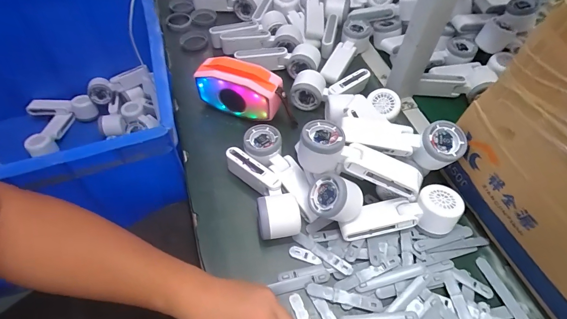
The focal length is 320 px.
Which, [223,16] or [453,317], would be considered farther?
[223,16]

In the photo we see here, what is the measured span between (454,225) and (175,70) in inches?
22.15

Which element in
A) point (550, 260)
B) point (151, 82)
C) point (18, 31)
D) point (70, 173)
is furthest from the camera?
point (151, 82)

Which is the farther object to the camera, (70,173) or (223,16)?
(223,16)

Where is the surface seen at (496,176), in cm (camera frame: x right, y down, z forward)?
(26.7, 2.1, 39.9)

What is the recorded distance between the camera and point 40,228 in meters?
0.324

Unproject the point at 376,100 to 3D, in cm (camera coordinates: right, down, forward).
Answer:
(15.6, -9.9, 53.7)

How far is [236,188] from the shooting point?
506 millimetres

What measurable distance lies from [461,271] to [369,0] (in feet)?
2.001

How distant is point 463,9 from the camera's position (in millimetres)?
690

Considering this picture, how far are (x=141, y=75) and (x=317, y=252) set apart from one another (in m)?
0.691

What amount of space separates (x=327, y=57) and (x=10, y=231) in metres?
0.577

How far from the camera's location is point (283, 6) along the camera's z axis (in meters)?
0.728

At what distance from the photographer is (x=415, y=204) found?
17.65 inches

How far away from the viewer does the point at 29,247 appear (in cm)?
32.1

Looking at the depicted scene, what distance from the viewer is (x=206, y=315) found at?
1.085 feet

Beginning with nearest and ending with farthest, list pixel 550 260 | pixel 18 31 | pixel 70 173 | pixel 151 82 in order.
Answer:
pixel 550 260 → pixel 70 173 → pixel 18 31 → pixel 151 82

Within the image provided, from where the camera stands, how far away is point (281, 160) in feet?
1.604

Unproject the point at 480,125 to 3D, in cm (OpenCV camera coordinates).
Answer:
(25.9, -4.4, 42.1)

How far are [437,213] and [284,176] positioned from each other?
21.8cm

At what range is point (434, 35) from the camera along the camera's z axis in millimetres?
521

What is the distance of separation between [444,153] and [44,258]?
48.4 centimetres

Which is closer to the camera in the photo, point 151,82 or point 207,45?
point 207,45
